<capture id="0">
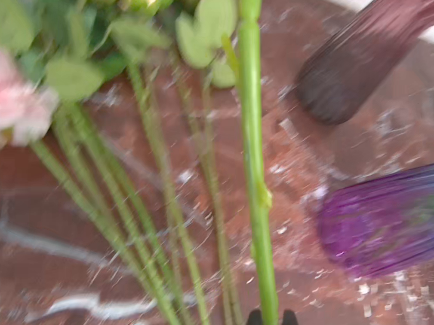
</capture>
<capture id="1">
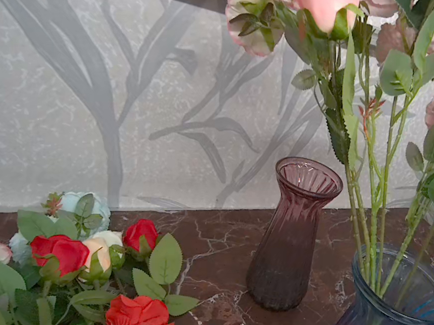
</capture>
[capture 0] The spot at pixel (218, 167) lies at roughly 33.8 centimeters from the camera.
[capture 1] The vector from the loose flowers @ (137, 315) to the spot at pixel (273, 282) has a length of 19.0 centimeters.
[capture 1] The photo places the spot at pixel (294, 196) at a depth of 42.9 centimeters.
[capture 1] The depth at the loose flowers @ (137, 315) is 41.1 centimeters.
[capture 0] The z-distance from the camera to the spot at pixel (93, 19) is 29.7 centimeters.
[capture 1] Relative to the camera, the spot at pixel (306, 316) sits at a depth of 50.5 centimeters.
